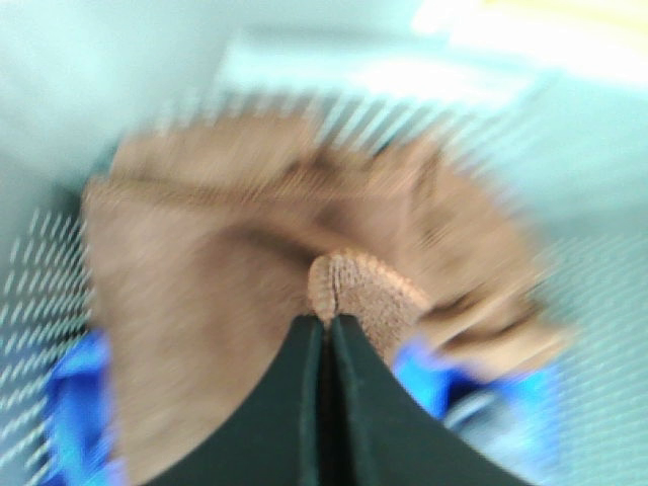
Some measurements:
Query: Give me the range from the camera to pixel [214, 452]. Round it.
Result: 7 cm.
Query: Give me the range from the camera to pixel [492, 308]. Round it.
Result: 28 cm.
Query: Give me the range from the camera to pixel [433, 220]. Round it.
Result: 27 cm.
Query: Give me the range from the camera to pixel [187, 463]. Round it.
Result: 6 cm.
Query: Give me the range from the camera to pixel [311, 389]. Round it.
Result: 9 cm.
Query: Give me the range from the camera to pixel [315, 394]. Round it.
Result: 9 cm.
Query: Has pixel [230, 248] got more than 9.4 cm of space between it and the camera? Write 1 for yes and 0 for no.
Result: 1
